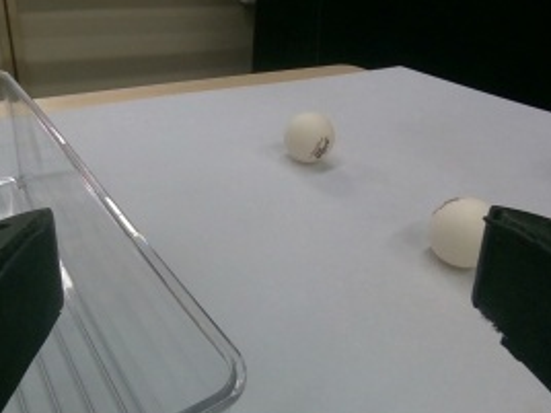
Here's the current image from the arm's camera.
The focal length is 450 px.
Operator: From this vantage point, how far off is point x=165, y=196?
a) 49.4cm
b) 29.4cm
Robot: b
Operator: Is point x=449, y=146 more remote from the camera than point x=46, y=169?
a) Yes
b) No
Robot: a
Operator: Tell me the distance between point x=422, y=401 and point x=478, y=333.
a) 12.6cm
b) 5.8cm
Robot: b
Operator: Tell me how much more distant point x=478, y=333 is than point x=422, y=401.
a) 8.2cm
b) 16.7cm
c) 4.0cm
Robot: c
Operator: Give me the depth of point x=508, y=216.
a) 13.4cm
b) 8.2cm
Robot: b
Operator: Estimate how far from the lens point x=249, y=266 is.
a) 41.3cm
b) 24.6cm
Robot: b
